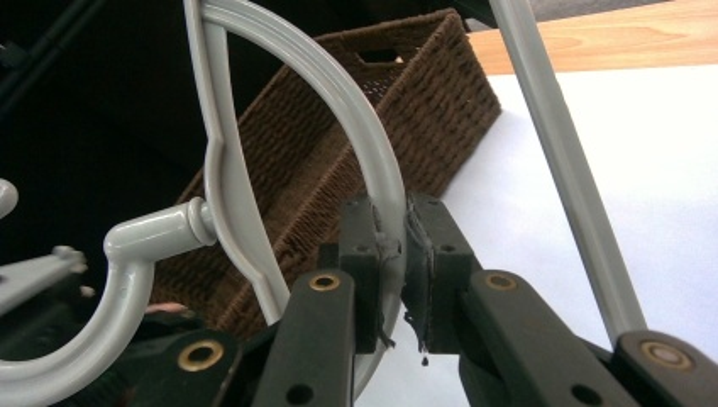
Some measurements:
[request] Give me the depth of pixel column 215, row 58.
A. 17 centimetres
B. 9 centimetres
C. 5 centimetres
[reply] B. 9 centimetres
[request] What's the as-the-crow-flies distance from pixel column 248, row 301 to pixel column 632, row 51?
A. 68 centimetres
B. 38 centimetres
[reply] B. 38 centimetres
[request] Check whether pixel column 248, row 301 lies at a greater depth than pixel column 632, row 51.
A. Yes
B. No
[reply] B. No
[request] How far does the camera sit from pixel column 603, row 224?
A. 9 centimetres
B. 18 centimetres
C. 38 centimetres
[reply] A. 9 centimetres
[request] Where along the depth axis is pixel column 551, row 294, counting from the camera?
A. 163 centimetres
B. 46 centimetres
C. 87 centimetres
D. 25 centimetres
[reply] D. 25 centimetres
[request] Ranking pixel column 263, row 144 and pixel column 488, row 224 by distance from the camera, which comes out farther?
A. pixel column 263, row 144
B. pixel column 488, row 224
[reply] A. pixel column 263, row 144
